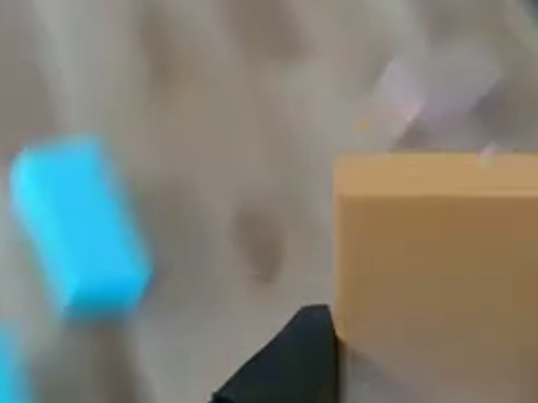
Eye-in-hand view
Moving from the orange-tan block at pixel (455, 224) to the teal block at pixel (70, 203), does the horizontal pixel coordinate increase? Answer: No.
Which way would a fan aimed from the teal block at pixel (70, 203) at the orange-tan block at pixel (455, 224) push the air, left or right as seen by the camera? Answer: Right.
